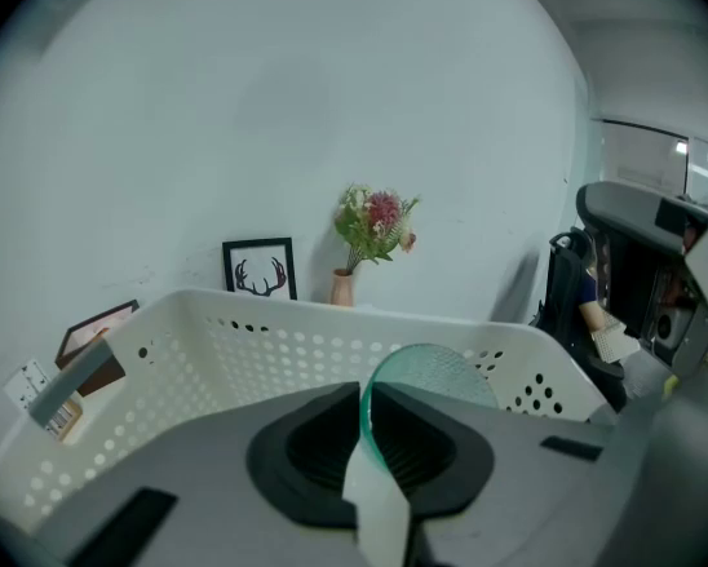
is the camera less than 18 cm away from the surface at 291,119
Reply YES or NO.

NO.

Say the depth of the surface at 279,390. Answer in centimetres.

18.3 cm.

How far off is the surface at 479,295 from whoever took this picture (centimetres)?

70.2 cm.

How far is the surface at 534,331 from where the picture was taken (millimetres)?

122 mm.

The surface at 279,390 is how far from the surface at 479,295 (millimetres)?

789 mm.

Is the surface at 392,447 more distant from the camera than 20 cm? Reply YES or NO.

NO.

